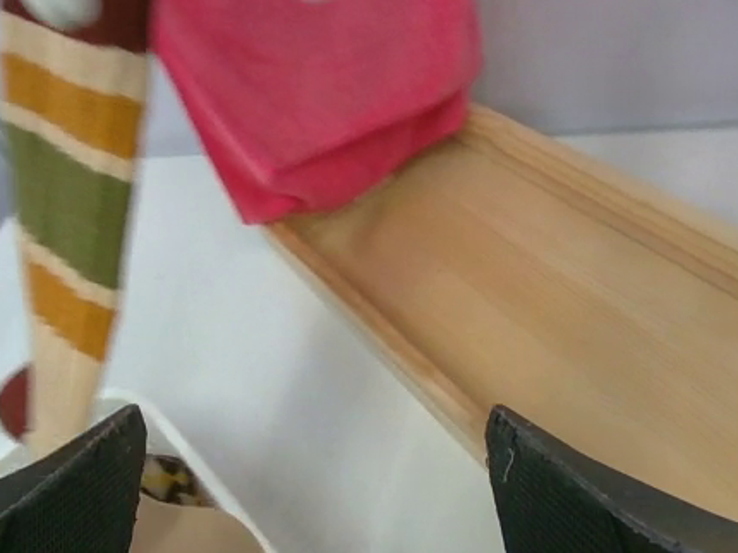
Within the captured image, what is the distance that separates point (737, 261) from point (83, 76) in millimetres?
447

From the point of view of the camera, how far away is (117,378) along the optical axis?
2.062 ft

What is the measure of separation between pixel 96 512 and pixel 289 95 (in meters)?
0.493

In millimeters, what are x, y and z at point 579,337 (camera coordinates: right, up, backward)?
(157, -46, -513)

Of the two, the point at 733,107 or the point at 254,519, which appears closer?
the point at 254,519

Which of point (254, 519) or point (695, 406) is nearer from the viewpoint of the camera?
point (695, 406)

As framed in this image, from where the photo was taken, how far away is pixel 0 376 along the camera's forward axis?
0.679 metres

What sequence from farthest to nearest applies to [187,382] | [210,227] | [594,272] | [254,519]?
[210,227] → [187,382] → [594,272] → [254,519]

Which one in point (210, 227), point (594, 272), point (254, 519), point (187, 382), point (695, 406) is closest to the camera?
point (695, 406)

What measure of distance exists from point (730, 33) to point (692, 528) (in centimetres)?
62.0

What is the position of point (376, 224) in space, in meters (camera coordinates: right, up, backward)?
(0.007, 0.050, -0.661)

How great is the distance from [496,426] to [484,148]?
0.563 m

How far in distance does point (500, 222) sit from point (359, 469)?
0.259 m

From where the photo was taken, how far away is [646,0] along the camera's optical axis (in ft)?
1.936

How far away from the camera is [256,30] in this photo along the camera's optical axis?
52.1cm

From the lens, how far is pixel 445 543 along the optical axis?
0.439 meters

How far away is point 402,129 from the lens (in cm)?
65.2

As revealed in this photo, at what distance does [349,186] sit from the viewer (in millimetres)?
649

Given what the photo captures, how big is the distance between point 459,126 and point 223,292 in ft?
0.921

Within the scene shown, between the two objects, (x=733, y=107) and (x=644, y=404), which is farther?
(x=733, y=107)

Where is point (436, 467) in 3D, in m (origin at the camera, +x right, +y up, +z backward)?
(0.049, -0.138, -0.479)

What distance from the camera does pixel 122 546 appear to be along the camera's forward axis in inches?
4.80

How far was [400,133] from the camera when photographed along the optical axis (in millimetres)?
652
